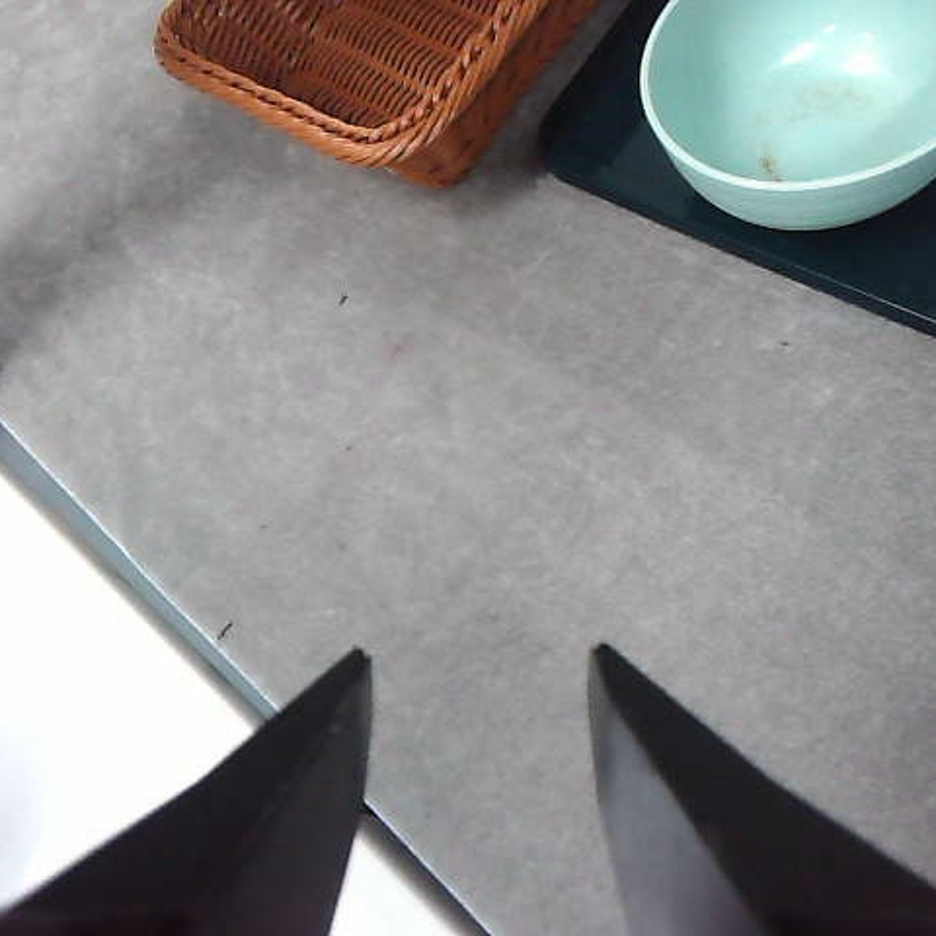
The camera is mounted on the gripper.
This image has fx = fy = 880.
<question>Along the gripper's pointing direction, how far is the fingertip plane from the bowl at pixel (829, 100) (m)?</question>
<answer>That'd be 0.274 meters.</answer>
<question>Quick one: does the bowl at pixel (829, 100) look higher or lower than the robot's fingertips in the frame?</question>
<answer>The bowl at pixel (829, 100) is higher in the frame.</answer>
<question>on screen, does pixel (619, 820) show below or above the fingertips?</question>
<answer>In the picture, pixel (619, 820) is below the fingertips.</answer>
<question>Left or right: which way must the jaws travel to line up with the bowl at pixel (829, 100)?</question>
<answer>The bowl at pixel (829, 100)? right.</answer>
